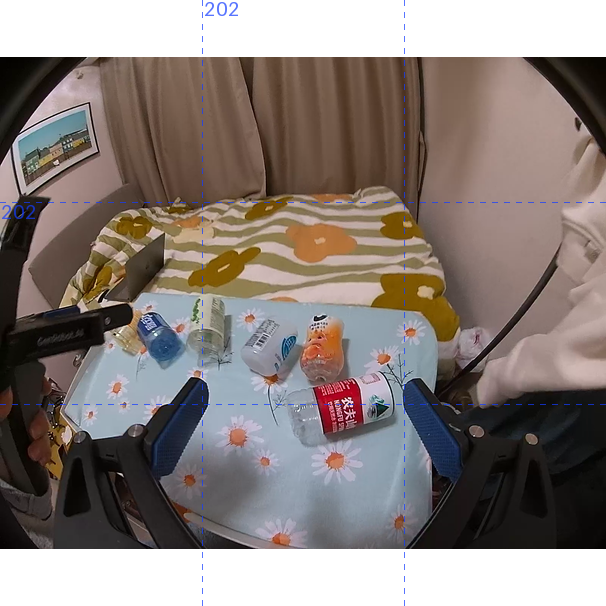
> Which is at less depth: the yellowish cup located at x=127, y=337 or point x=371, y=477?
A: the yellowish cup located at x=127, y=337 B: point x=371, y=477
B
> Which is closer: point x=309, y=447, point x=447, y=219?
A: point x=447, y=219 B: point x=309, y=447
B
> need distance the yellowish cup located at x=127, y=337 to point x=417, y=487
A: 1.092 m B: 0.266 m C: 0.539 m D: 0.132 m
C
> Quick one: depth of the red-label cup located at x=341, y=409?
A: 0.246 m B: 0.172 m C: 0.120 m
A
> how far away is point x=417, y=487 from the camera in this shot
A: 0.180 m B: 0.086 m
A
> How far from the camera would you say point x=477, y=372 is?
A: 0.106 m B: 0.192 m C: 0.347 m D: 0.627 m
D
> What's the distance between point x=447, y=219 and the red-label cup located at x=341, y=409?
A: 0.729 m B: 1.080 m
B
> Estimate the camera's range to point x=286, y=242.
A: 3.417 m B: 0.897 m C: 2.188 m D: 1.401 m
B
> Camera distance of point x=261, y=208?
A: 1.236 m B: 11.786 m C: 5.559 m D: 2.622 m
A
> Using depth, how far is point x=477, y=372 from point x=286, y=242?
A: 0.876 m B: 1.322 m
A
